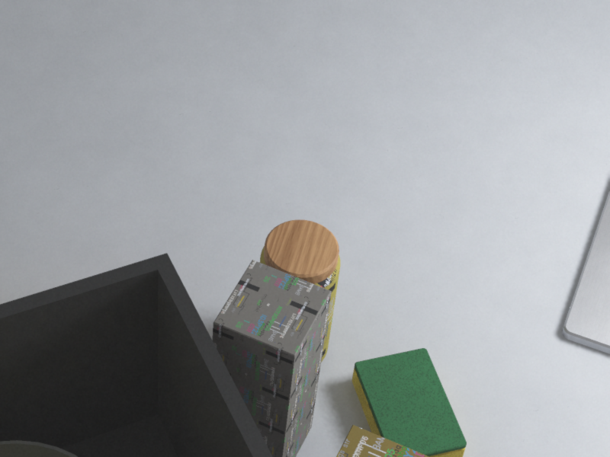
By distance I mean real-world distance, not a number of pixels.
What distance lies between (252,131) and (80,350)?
1.479 ft

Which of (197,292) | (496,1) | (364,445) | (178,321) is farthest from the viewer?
(496,1)

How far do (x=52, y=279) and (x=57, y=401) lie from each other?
0.699 feet

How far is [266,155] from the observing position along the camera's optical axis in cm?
159.1

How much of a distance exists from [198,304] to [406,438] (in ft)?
0.844

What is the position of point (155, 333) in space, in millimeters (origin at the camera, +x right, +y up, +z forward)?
(-128, -90, 1266)

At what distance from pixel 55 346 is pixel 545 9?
2.744 ft

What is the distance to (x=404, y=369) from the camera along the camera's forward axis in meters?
1.387

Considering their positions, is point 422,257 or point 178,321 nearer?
point 178,321

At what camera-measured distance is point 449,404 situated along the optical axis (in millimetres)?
1366

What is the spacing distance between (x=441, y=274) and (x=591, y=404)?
204 mm

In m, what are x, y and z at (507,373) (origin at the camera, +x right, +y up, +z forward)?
(0.197, -0.141, 1.429)

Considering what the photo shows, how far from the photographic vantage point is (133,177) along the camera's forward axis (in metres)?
1.557

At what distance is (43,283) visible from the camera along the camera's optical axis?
1.457 meters

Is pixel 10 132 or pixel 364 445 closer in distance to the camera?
pixel 364 445

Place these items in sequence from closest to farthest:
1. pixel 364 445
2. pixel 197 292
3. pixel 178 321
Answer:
1. pixel 178 321
2. pixel 364 445
3. pixel 197 292

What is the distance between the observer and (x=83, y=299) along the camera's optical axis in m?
1.186

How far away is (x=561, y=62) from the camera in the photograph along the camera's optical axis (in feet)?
5.652

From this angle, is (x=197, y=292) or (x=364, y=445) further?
(x=197, y=292)

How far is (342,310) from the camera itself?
1.464m

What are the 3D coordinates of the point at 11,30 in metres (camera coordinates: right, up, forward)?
(-0.336, 0.227, 1.687)

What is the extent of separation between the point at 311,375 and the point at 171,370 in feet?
0.396

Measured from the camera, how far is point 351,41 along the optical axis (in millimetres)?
1719
